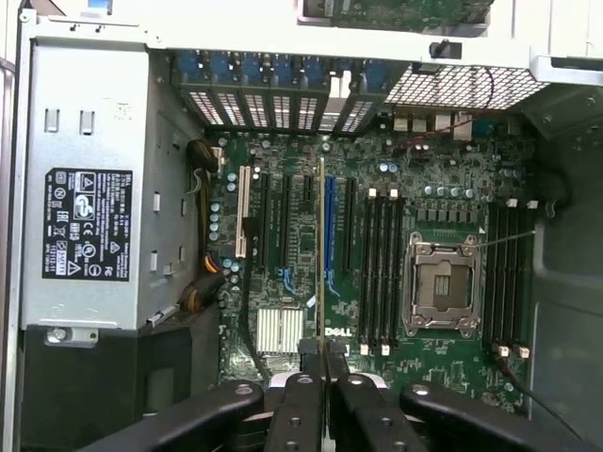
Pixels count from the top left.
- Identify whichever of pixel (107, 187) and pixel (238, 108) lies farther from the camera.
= pixel (238, 108)
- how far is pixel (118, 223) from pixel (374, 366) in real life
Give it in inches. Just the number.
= 10.6
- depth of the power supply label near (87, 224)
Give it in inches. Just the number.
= 8.4
